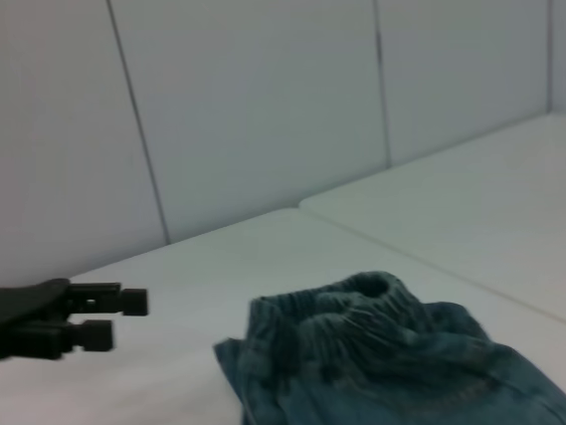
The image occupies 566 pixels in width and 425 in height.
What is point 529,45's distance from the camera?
0.999 meters

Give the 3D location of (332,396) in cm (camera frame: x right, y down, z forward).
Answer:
(3.7, 13.6, 44.8)

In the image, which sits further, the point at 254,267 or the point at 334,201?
the point at 334,201

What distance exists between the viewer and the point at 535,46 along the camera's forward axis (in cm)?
100.6

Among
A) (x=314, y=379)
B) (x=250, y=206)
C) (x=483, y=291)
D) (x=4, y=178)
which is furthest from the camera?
(x=250, y=206)

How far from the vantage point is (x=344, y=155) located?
897 millimetres

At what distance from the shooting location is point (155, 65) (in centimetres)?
72.5

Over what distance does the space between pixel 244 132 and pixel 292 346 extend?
16.06 inches

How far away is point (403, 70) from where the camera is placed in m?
0.897

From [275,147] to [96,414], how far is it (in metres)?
0.454

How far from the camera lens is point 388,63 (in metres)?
0.881

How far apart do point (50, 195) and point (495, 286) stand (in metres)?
0.504

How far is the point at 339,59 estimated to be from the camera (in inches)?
33.11

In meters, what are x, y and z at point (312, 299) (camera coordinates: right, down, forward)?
(0.024, 0.070, 0.484)

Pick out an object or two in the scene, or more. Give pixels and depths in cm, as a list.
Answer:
- shorts (401, 374): 44.1 cm
- table (529, 215): 69.7 cm
- panelled wall (271, 85): 80.4 cm
- waist (355, 310): 44.4 cm

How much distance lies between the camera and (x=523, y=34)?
986 millimetres

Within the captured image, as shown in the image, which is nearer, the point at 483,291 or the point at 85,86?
the point at 483,291

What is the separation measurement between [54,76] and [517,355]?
1.799 ft
